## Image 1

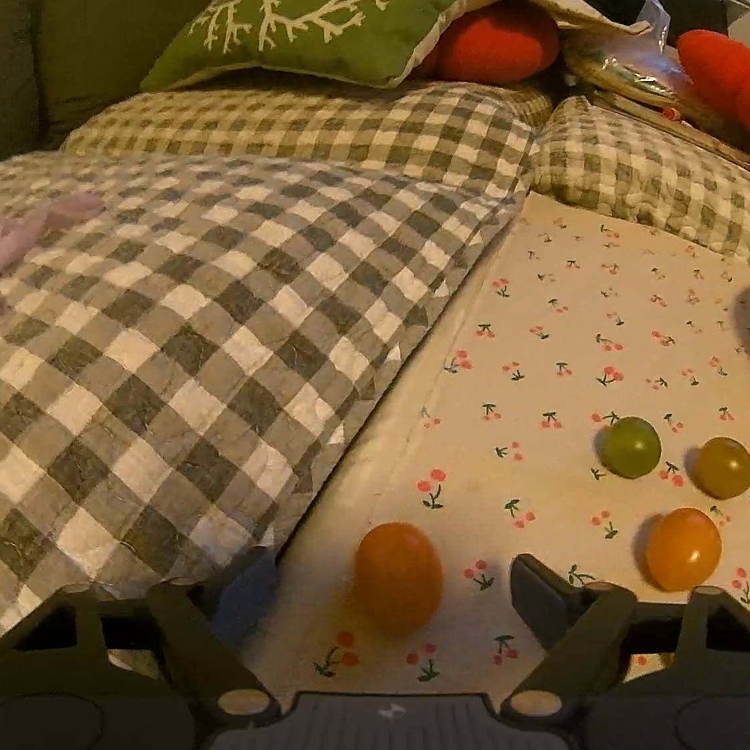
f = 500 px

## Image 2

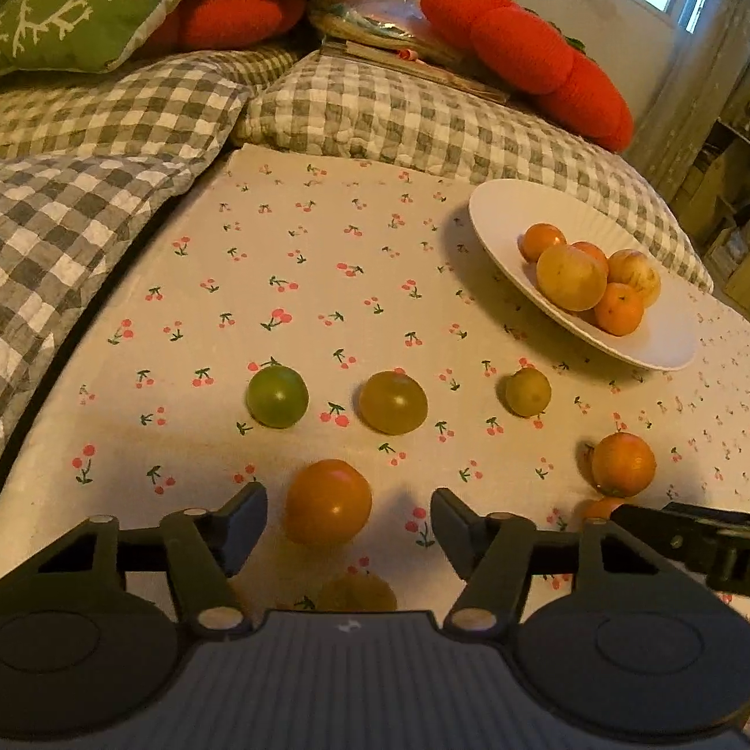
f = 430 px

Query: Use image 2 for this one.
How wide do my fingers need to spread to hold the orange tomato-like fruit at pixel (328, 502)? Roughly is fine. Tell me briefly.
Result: About 3 cm, judging by the image.
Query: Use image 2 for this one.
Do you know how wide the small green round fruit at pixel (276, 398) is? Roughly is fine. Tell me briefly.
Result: 3 cm wide.
